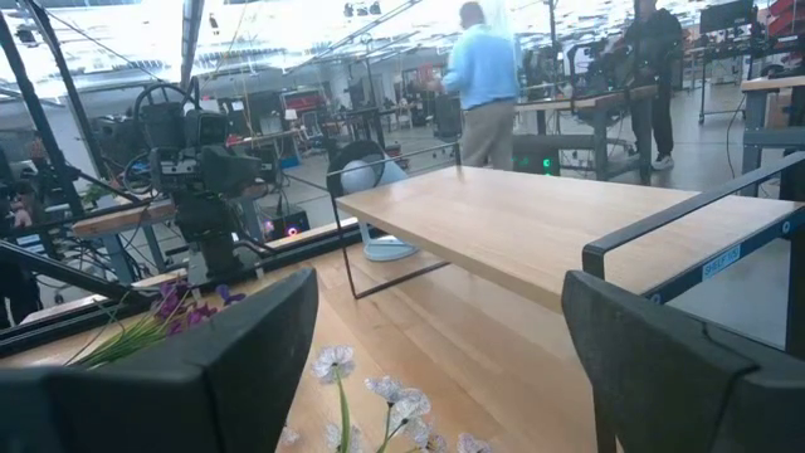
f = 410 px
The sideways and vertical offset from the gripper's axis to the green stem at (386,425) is 2 cm left and 21 cm down.
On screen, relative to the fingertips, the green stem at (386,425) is lower.
